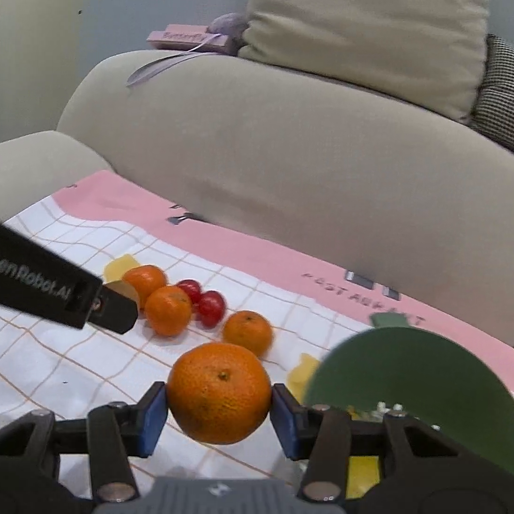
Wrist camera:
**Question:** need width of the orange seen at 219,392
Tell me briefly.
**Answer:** Looks like 4.0 centimeters.

